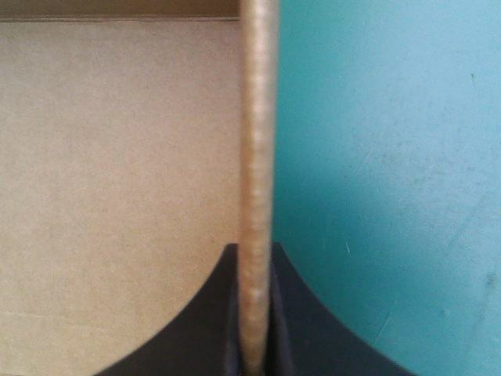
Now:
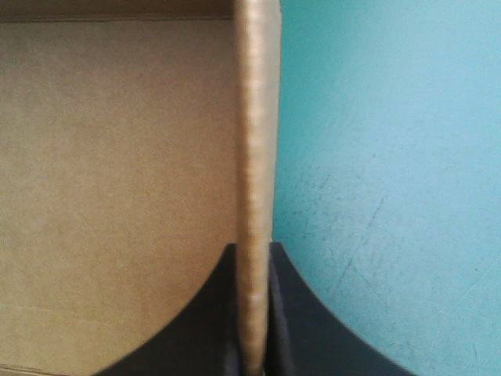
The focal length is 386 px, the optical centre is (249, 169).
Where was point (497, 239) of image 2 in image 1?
[359, 147]
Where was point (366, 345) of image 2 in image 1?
on the gripper
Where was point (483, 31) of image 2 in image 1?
out of view
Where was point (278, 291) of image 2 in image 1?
on the gripper
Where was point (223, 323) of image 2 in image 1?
on the gripper
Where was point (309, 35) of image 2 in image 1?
out of view
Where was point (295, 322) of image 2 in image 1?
on the gripper
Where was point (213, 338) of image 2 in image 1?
on the gripper
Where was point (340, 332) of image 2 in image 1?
on the gripper
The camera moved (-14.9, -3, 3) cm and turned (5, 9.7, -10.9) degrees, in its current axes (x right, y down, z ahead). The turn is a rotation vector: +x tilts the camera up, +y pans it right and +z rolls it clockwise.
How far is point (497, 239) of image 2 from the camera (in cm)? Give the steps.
In image 1: (359, 147)
Lens distortion: small
Corrected for the turn = (359, 147) rotated by (-5, -9.7, 10.9) degrees = (290, 195)
Disparity in x = 290 - 497 = -207 px
Pixels from centre = 290 - 249 = 41 px
Depth = (focal length * move right - pixels from centre * move ahead) / disparity = (386 * (-14.9) - 41 * 3) / (-207) = (-5751.4 - 123) / (-207) = -5874.4 / (-207) = 28.4 cm
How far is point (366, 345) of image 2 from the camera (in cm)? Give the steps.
In image 1: it moves with the camera, so can't triangulate
Estimated depth: about 7.0 cm
